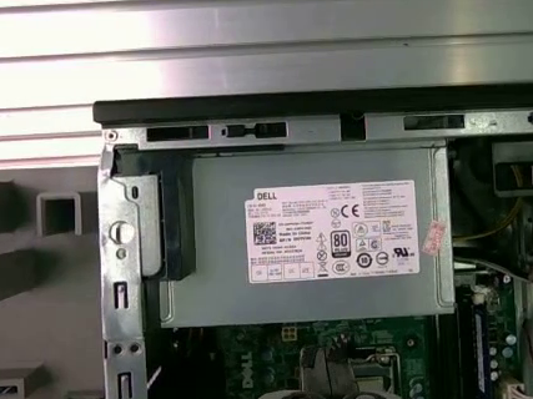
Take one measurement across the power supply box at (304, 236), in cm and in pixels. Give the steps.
Real span ≈ 7.5 cm
Endpoints: (300, 152), (308, 319)
Span in the image = sqrt((308 - 300)^2 + (319 - 152)^2) = 167 px
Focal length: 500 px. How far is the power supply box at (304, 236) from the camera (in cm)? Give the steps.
Depth = focal length * real span / span in the image = 500 * 7.5 / 167 = 22.5 cm
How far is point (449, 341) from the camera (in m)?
0.36
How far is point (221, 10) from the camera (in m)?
0.38
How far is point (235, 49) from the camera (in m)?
0.38
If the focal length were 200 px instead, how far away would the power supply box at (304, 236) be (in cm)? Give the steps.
Depth = focal length * real span / span in the image = 200 * 7.5 / 167 = 9.0 cm
